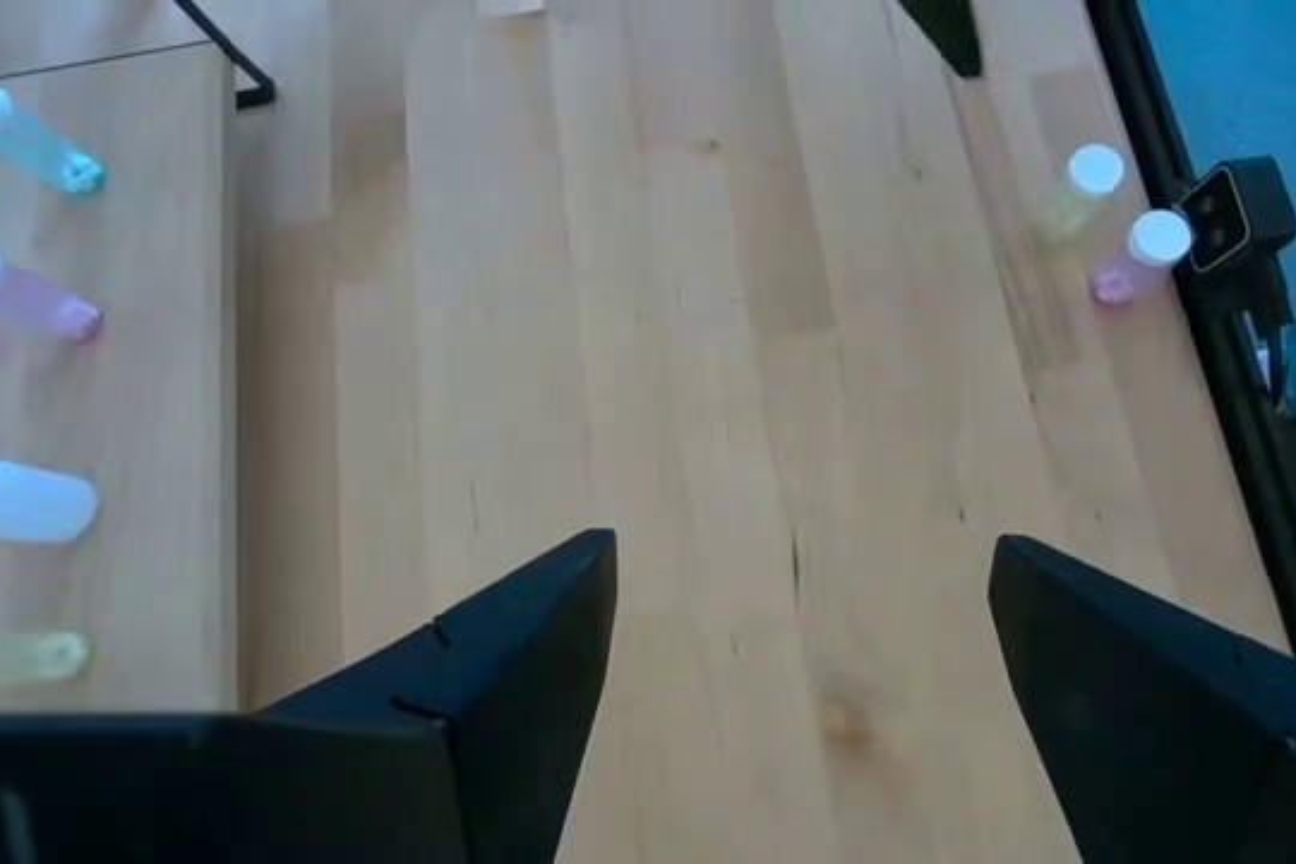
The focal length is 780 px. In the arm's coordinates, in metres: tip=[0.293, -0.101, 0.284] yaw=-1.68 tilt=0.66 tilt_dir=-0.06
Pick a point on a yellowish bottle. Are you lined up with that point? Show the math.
Yellowish bottle: pixel (22, 658)
Where the gripper would land, going straight down: (782, 655)
Error right in the picture ≈ -0.341 m
Error up in the picture ≈ -0.003 m
Picture right, in the arm's axes = (cos(yaw), sin(yaw)) = (cos(-1.68), sin(-1.68)) = (-0.109, -0.994)
Picture up, in the arm's axes = (-sin(yaw), cos(yaw)) = (0.994, -0.109)
Move = error right × picture right + error up × picture up = -0.341 × (-0.109, -0.994) + (-0.003) × (0.994, -0.109) = (0.034, 0.339) m
New position = tip + move = (0.293, -0.101) + (0.034, 0.339) = (0.327, 0.238) m
Distance to move = √(0.034² + 0.339²) = 0.341 m
Lined up (within 0.02 m)? 0.341 ≥ 0.02, so no
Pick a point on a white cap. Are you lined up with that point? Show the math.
White cap: pixel (1158, 231)
Where the gripper would land, going straight down: (782, 655)
Error right in the picture ≈ 0.183 m
Error up in the picture ≈ 0.192 m
Picture right, in the arm's axes = (cos(yaw), sin(yaw)) = (cos(-1.68), sin(-1.68)) = (-0.109, -0.994)
Picture up, in the arm's axes = (-sin(yaw), cos(yaw)) = (0.994, -0.109)
Move = error right × picture right + error up × picture up = 0.183 × (-0.109, -0.994) + 0.192 × (0.994, -0.109) = (0.171, -0.203) m
New position = tip + move = (0.293, -0.101) + (0.171, -0.203) = (0.464, -0.304) m
Distance to move = √(0.171² + (-0.203)²) = 0.265 m
Lined up (within 0.02 m)? 0.265 ≥ 0.02, so no
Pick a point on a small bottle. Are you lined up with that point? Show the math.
Small bottle: pixel (1131, 272)
Where the gripper would land, going straight down: (782, 655)
Error right in the picture ≈ 0.188 m
Error up in the picture ≈ 0.194 m
Picture right, in the arm's axes = (cos(yaw), sin(yaw)) = (cos(-1.68), sin(-1.68)) = (-0.109, -0.994)
Picture up, in the arm's axes = (-sin(yaw), cos(yaw)) = (0.994, -0.109)
Move = error right × picture right + error up × picture up = 0.188 × (-0.109, -0.994) + 0.194 × (0.994, -0.109) = (0.172, -0.208) m
New position = tip + move = (0.293, -0.101) + (0.172, -0.208) = (0.465, -0.309) m
Distance to move = √(0.172² + (-0.208)²) = 0.270 m
Lined up (within 0.02 m)? 0.270 ≥ 0.02, so no
